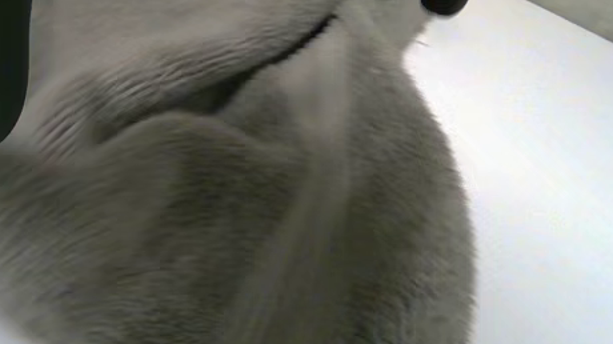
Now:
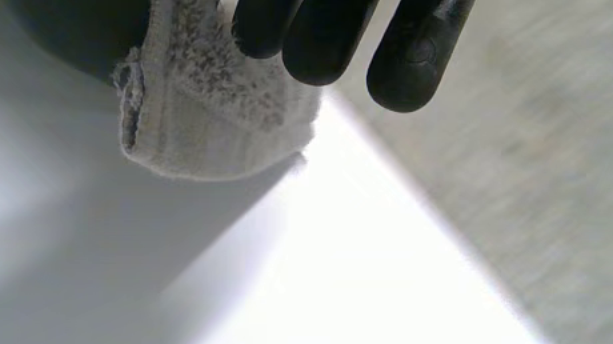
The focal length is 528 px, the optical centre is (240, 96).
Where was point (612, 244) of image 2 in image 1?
out of view
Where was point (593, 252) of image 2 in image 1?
out of view
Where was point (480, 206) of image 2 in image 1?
out of view
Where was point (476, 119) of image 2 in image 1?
out of view
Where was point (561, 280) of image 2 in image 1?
out of view
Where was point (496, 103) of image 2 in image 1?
out of view
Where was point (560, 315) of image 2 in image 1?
out of view
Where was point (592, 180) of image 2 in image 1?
out of view
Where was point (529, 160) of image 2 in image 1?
out of view
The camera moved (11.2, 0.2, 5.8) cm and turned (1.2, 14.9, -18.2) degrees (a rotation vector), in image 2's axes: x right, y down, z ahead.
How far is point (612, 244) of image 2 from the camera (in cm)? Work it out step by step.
In image 1: out of view, so can't triangulate
Depth ≈ 48.8 cm
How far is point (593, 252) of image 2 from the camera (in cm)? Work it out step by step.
In image 1: out of view, so can't triangulate
Depth ≈ 49.5 cm
